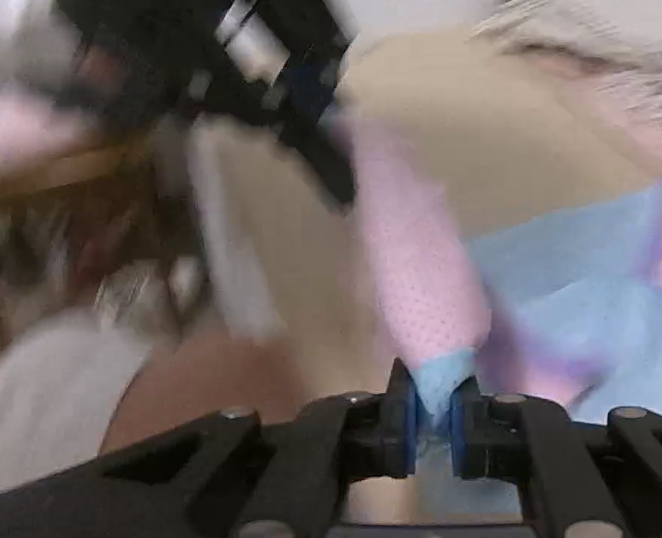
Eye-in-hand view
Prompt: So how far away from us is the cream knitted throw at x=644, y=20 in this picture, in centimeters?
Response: 44.3 cm

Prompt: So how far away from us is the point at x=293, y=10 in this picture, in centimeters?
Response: 22.2 cm

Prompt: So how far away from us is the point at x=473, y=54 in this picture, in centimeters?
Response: 55.8 cm

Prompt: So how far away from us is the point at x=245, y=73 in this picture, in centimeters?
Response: 18.9 cm

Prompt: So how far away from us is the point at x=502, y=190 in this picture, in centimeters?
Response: 35.5 cm

